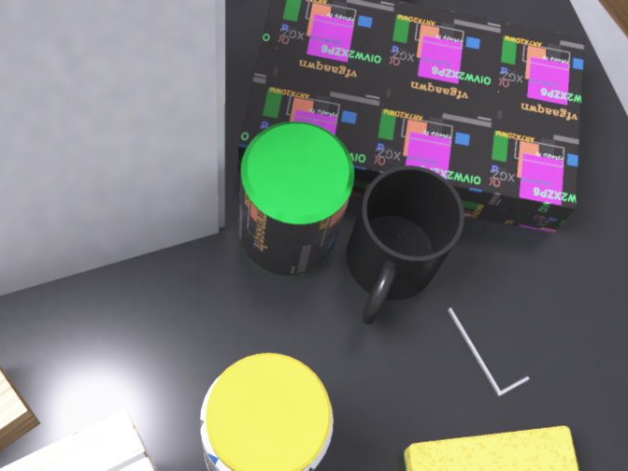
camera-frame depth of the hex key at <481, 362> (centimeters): 66.2
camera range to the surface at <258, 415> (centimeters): 50.3
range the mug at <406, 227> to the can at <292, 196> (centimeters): 14.5
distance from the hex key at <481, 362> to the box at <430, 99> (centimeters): 20.1
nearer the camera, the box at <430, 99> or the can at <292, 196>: can
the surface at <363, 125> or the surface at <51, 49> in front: surface at <51, 49>
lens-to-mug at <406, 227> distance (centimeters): 69.5
